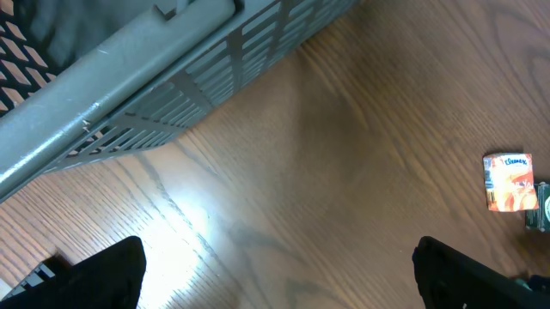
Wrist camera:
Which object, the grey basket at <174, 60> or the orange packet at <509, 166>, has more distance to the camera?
orange packet
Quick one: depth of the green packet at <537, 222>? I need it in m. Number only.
0.371
